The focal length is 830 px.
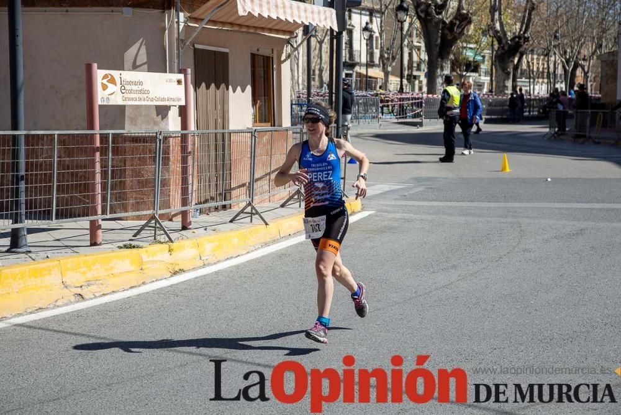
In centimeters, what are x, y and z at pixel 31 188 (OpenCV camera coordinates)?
(-303, -21, 900)

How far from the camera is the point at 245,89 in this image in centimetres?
1256

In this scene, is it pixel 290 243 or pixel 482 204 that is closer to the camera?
pixel 290 243

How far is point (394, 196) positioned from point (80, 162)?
6.30 metres

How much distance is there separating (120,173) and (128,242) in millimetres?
1512

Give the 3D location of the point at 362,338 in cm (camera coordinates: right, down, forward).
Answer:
(38, 96, 604)

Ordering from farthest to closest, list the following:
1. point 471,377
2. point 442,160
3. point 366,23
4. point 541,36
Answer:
point 541,36 → point 366,23 → point 442,160 → point 471,377

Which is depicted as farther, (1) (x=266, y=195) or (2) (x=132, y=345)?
(1) (x=266, y=195)

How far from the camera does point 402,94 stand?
43656 millimetres

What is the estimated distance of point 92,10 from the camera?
1048 cm

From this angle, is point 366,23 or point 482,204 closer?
point 482,204

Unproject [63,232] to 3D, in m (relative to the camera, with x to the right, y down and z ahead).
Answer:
(-2.82, 0.28, 9.42)

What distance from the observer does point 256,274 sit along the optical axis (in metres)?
8.27

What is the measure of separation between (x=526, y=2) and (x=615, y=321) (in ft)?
158

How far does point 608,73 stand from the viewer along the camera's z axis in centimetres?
3725

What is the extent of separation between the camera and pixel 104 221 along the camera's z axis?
10367 mm

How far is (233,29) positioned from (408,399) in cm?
797

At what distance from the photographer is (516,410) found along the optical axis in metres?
4.66

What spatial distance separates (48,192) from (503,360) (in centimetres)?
541

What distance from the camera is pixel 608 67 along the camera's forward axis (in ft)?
122

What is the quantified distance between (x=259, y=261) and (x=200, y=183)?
1698 mm

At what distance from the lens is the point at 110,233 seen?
371 inches

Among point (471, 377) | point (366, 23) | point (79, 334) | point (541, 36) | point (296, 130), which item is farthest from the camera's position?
point (541, 36)
